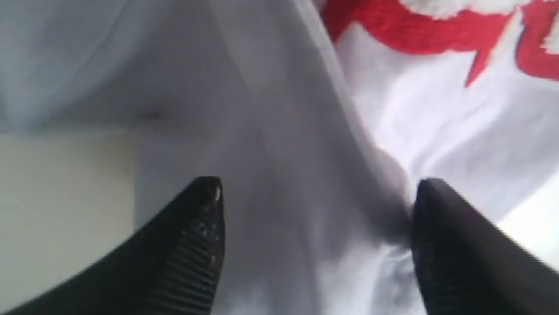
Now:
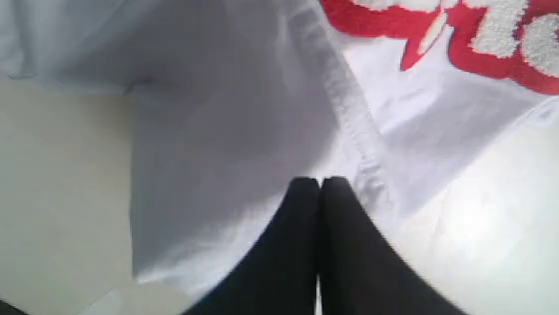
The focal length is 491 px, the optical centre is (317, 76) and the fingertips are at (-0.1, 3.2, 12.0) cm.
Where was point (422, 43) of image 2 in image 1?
[493, 52]
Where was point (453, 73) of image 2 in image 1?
[522, 80]
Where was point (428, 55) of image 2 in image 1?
[493, 63]
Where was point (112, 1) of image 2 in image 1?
[98, 26]
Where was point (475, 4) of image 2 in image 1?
out of view
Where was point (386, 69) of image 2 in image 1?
[449, 88]
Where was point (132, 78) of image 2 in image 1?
[136, 114]
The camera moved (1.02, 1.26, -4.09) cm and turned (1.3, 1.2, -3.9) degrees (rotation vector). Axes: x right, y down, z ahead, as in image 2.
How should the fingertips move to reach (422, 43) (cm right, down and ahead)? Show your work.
Same point in image 1: (493, 52)
Lens distortion: small
Without the rotation = (493, 52) rotated by (-1.3, -1.2, 3.9) degrees = (482, 75)
Parallax in x = 482 − 422 = 60 px
Pixels from centre = 482 − 317 = 165 px
Depth = (focal length × move right − pixels from centre × move ahead) ÷ parallax = (491 × 1.02 − 165 × (-4.09)) ÷ 60 = (500.82 − (-674.85)) ÷ 60 = 1175.67 ÷ 60 = 19.6 cm
Right of the camera = (x − centre x) × depth ÷ focal length = (422 − 317) × 19.6 ÷ 491 = 4.2 cm
Down from the camera = (y − centre y) × depth ÷ focal length = (43 − 76) × 19.6 ÷ 491 = -1.3 cm
Offset = (right, down, depth) − fingertips = (4.2, -1.3, 19.6) − (-0.1, 3.2, 12.0) = (4.3, -4.5, 7.6) cm
Is that point where the fingertips would close? no
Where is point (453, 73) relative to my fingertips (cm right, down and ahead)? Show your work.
Same point in image 1: (522, 80)
Lens distortion: small
Without the rotation = (522, 80) rotated by (-1.3, -1.2, 3.9) degrees = (509, 105)
Parallax in x = 509 − 453 = 56 px
Pixels from centre = 509 − 317 = 192 px
Depth = (focal length × move right − pixels from centre × move ahead) ÷ parallax = (491 × 1.02 − 192 × (-4.09)) ÷ 56 = (500.82 − (-785.28)) ÷ 56 = 1286.1 ÷ 56 = 23.0 cm
Right of the camera = (x − centre x) × depth ÷ focal length = (453 − 317) × 23.0 ÷ 491 = 6.4 cm
Down from the camera = (y − centre y) × depth ÷ focal length = (73 − 76) × 23.0 ÷ 491 = -0.1 cm
Offset = (right, down, depth) − fingertips = (6.4, -0.1, 23.0) − (-0.1, 3.2, 12.0) = (6.5, -3.3, 11.0) cm
Is that point where the fingertips would close? no
